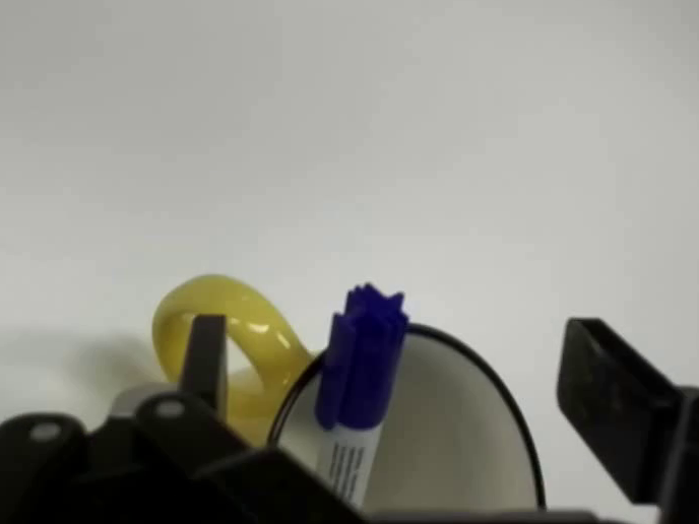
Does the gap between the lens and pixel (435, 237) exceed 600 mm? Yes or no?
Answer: no
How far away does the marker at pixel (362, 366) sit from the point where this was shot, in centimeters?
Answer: 17.9 cm
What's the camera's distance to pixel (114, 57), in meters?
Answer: 0.265 m
